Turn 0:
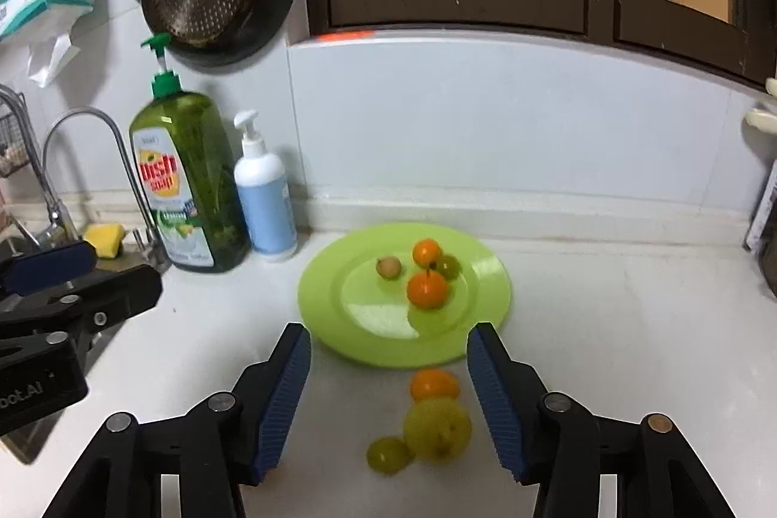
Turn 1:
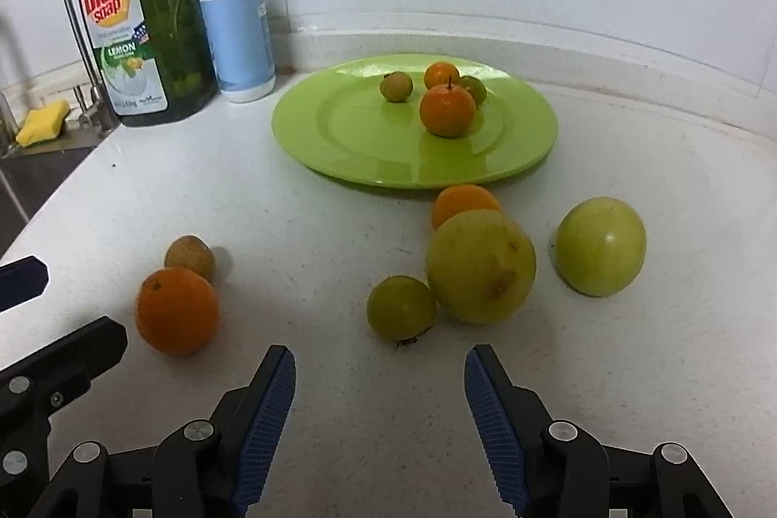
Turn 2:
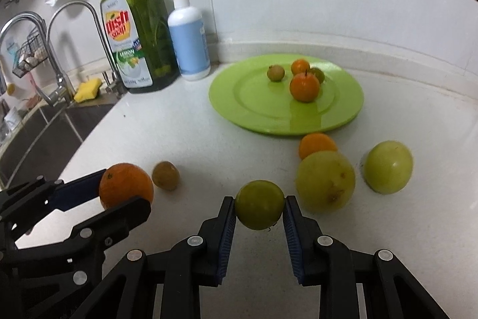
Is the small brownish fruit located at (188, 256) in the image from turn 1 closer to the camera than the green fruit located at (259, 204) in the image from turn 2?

no

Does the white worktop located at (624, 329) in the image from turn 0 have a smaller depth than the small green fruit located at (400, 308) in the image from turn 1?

no

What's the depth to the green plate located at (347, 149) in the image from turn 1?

275 mm

